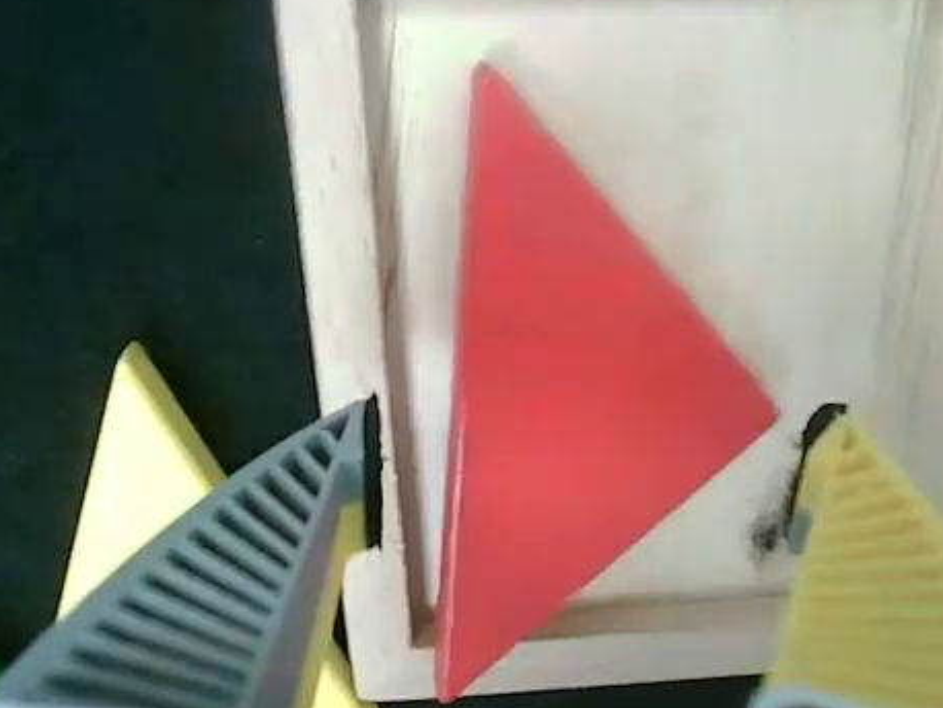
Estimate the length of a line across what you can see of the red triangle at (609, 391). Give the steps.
Physical span ≈ 4.6 cm
Opposite edges: (453, 382), (770, 402)
Span in pixels = √((770 − 453)² + (402 − 382)²) = 318 px
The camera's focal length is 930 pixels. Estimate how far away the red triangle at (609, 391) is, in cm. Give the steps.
Depth = focal length × physical span ÷ span in pixels = 930 × 4.6 ÷ 318 = 13.5 cm
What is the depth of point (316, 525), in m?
0.100
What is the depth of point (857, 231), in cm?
13.3
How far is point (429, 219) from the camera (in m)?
0.130
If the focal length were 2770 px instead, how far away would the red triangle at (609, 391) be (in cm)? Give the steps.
Depth = focal length × physical span ÷ span in pixels = 2770 × 4.6 ÷ 318 = 40.1 cm
